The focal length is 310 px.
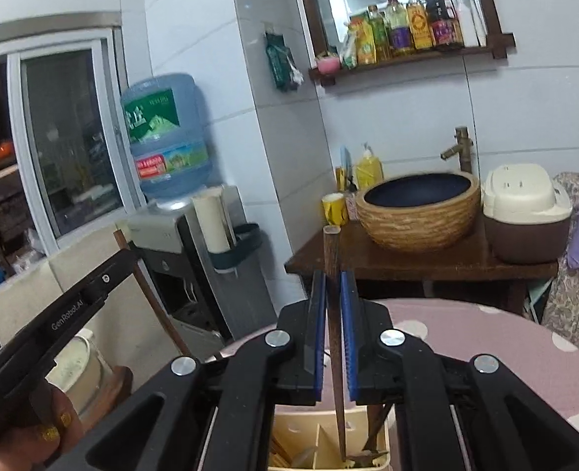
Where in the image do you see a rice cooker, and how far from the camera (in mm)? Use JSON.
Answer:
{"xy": [525, 219], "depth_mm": 499}

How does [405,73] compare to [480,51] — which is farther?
[405,73]

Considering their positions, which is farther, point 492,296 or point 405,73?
point 405,73

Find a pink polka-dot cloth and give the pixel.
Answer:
(505, 357)

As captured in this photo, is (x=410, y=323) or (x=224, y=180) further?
(x=224, y=180)

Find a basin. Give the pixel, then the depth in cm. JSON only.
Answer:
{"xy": [418, 211], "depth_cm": 69.2}

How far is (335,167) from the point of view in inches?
47.89

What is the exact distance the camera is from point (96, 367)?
58.1 centimetres

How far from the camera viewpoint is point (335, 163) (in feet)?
3.976

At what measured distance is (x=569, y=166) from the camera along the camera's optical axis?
28.15 inches

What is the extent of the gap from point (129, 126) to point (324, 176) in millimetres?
749

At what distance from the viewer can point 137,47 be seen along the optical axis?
37.16 inches

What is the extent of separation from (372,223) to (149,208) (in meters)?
0.753

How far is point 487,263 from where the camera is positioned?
2.066ft

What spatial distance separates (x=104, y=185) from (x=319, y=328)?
116.2 centimetres

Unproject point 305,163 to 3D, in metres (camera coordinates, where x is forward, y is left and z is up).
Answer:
(1.068, -0.055, 0.256)

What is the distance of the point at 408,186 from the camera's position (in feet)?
3.176

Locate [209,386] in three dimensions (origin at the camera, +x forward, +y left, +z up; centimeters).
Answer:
(7.1, 2.2, -4.0)

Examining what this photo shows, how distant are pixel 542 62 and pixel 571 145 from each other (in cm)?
31.6

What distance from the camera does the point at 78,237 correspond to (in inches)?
34.08

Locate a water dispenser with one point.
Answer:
(173,229)
